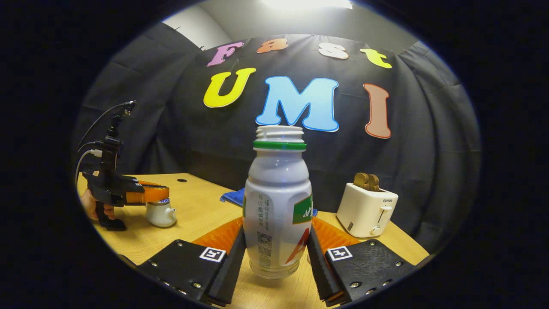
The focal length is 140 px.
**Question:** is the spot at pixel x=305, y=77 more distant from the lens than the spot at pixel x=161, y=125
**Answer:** no

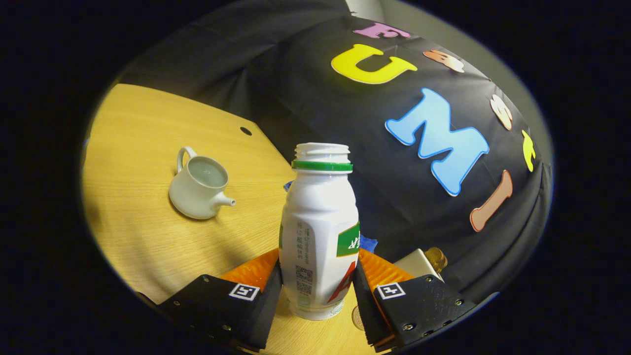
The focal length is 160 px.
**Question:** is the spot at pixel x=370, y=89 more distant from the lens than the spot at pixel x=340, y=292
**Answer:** yes

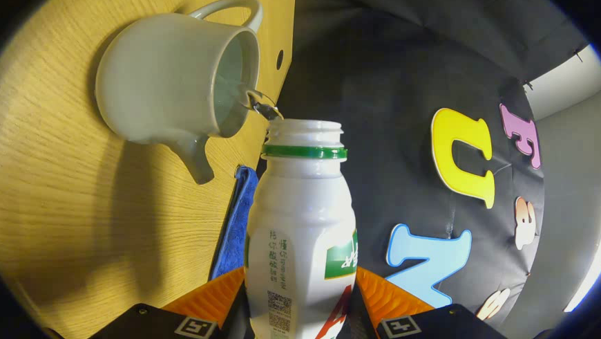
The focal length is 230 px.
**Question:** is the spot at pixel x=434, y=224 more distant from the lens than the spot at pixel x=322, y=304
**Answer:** yes

